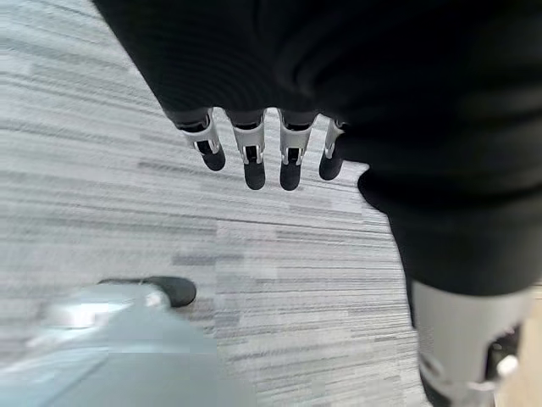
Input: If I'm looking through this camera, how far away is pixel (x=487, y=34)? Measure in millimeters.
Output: 41
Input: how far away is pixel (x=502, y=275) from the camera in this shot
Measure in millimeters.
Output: 58
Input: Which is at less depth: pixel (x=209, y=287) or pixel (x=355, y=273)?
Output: pixel (x=209, y=287)
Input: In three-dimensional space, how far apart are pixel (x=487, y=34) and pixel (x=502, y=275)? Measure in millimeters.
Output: 48
